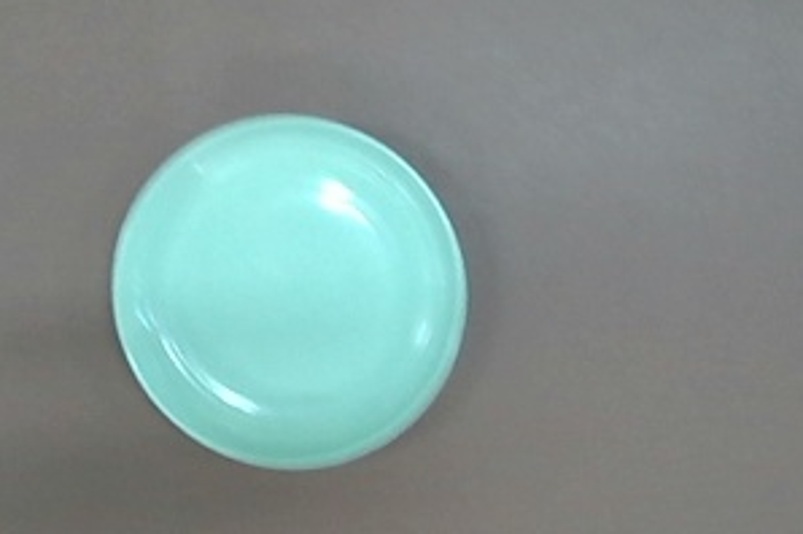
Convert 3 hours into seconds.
3 hours is 10,800 seconds.

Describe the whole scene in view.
A round, glossy mint-green plate lies on a plain grey surface, left of the middle of the view. Bright reflections show on it, and the rest of the surface is empty.

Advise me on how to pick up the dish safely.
Grip it gently but firmly by the rim and keep it level as you lift, since its glossy surface may be slippery.

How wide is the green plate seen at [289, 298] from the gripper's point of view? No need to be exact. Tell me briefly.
roughly 20 cm

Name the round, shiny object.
It is a mint-green plate.

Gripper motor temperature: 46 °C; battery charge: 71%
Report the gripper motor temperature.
The gripper motor temperature is 46 °C.

